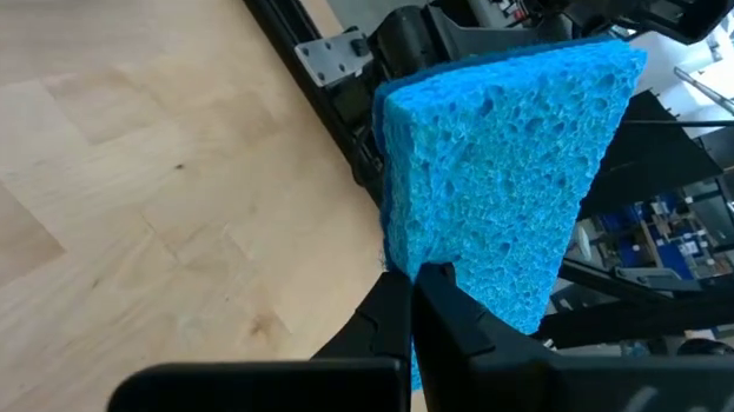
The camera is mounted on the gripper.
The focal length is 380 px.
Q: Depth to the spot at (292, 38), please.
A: about 17 inches
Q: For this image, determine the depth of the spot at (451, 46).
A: about 15 inches
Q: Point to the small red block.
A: no small red block in view
